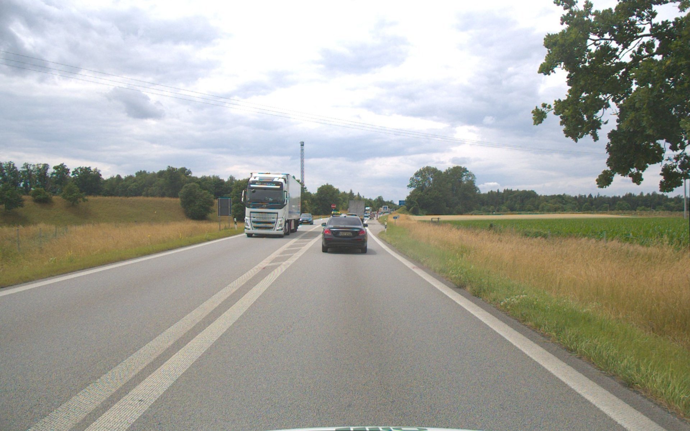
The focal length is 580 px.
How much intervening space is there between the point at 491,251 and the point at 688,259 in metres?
6.31

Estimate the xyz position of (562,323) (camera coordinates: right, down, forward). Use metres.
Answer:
(2.70, 1.35, 7.37)

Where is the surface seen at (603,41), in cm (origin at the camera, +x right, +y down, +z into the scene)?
(346, -223, 794)

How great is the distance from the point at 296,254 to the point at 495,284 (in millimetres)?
10997

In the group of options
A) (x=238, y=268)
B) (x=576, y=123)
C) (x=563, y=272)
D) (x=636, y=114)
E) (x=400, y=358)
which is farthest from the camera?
(x=238, y=268)

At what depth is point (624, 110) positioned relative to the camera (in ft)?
26.7

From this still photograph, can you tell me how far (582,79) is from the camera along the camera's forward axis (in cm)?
870

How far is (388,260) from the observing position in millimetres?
19335

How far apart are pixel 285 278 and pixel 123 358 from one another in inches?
291

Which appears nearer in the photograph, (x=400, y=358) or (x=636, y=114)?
(x=400, y=358)

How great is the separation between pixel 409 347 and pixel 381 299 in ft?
11.9

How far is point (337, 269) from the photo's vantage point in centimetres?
1546

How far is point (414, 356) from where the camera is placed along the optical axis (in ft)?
20.6

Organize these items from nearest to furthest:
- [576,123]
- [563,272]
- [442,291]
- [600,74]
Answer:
[600,74] < [576,123] < [442,291] < [563,272]

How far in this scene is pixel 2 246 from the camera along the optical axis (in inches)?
944

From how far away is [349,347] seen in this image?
658cm

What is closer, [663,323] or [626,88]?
[626,88]

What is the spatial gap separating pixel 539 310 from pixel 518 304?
967 millimetres

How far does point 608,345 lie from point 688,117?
2.36 m

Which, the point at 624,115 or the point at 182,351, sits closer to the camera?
the point at 182,351

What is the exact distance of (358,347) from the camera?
6.56 metres

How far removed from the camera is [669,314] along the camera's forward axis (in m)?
8.96

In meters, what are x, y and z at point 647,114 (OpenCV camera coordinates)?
(4.03, -1.27, 7.89)
